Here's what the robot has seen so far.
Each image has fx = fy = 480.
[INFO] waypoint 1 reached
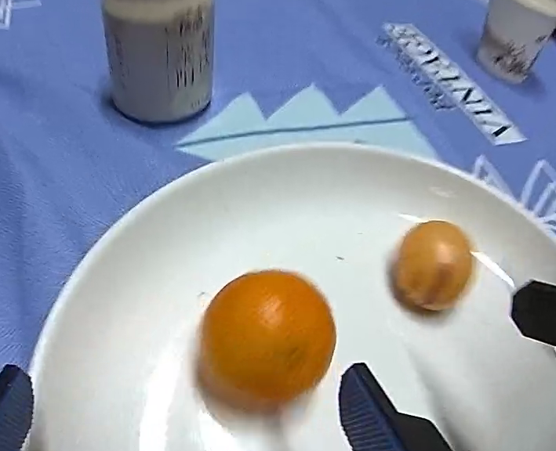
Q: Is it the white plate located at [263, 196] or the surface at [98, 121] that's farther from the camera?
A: surface at [98, 121]
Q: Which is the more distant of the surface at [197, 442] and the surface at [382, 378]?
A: surface at [382, 378]
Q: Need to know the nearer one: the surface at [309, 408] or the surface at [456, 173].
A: surface at [309, 408]
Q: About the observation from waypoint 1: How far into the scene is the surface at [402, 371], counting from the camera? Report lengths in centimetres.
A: 19.4
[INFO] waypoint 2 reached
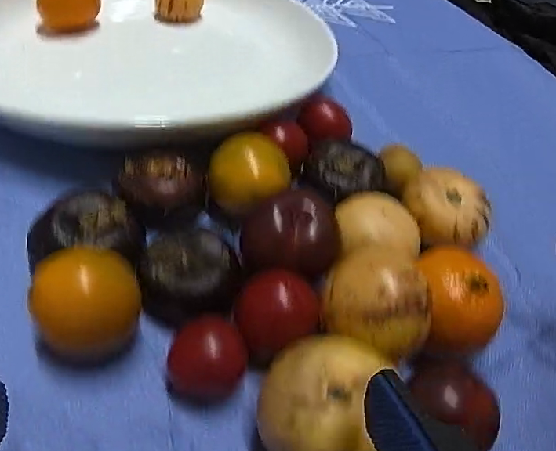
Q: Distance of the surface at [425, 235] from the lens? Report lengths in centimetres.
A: 22.0
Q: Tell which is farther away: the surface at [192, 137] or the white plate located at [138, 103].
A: white plate located at [138, 103]
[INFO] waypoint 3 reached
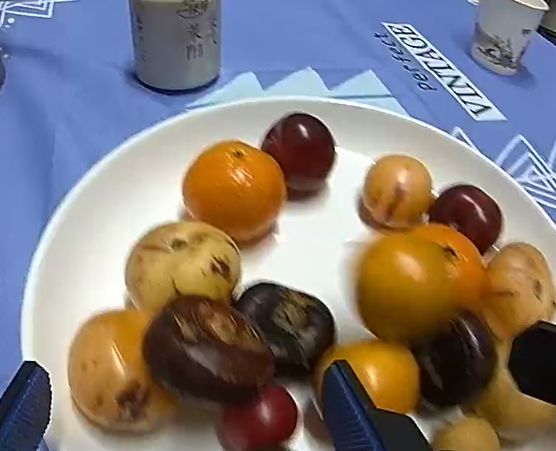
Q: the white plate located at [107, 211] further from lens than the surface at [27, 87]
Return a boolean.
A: False
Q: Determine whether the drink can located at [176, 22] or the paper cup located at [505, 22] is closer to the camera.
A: drink can
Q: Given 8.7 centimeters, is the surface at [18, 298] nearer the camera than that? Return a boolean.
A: False
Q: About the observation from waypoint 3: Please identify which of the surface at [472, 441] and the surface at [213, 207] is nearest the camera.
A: surface at [472, 441]
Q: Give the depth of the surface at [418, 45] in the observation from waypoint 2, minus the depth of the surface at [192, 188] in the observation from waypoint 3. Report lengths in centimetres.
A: 21.3
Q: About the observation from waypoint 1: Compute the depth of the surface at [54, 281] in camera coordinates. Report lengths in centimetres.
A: 20.2
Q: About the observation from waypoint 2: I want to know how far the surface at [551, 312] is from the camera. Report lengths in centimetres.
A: 22.4
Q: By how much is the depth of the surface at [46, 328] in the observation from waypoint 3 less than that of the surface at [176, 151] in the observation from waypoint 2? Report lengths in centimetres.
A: 5.8
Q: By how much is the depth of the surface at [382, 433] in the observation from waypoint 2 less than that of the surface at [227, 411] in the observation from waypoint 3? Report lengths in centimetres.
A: 4.7
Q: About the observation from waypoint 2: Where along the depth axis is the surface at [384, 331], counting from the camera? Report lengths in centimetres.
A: 15.5
